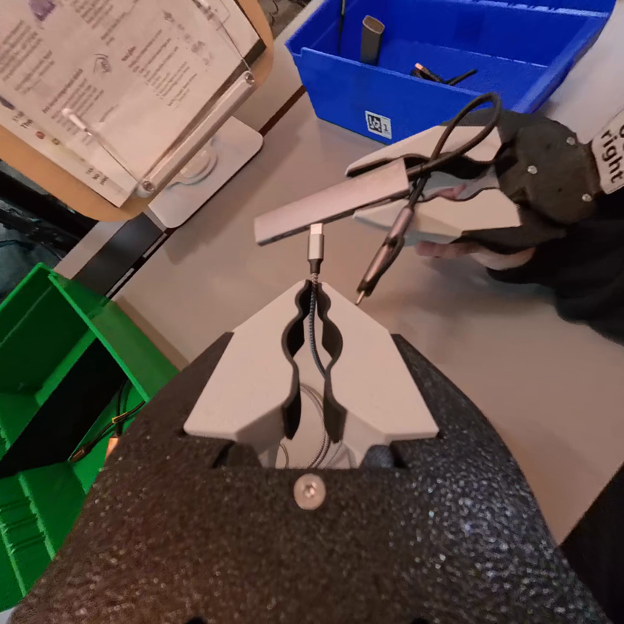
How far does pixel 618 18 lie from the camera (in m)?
0.33

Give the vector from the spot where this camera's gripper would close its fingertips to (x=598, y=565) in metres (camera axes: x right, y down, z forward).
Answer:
(0.263, 0.248, 0.088)

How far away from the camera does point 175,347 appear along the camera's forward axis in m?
0.37

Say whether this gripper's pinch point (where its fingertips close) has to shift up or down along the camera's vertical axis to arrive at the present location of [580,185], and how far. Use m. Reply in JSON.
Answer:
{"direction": "up", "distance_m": 0.067}

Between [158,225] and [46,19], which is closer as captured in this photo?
[46,19]

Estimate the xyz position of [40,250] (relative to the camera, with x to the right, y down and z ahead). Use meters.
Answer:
(-1.934, -0.436, 1.864)

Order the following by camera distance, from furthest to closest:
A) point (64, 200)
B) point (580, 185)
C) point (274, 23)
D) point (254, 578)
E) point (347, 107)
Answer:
point (274, 23) > point (347, 107) > point (64, 200) > point (580, 185) > point (254, 578)

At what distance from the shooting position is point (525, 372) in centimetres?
24.5

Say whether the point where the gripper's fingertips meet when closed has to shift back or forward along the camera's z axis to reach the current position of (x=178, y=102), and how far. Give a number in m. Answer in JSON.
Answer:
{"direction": "forward", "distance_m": 0.162}

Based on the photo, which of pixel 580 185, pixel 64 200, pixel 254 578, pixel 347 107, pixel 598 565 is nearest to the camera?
pixel 254 578

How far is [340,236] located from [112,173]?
0.920 ft

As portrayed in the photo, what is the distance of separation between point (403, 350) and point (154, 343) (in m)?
0.39

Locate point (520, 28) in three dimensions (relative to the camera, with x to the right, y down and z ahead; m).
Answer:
(0.259, -0.352, 0.325)

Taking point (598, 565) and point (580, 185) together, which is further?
point (598, 565)

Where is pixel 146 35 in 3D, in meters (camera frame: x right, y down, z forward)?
(-0.181, -0.304, 0.287)

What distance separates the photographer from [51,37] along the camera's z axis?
0.839 feet

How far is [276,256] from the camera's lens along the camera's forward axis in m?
0.37

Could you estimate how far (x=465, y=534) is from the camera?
4.5cm

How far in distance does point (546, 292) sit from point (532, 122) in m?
0.17

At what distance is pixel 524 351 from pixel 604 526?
0.18 m

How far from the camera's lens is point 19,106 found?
0.854ft

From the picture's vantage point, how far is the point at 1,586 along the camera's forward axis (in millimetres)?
228

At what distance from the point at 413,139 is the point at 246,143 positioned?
15.38 inches

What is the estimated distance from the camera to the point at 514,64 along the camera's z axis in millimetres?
350

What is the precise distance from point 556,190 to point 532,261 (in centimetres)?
7.7

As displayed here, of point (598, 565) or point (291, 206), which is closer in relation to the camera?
point (291, 206)

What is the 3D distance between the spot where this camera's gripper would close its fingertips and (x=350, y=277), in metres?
0.18
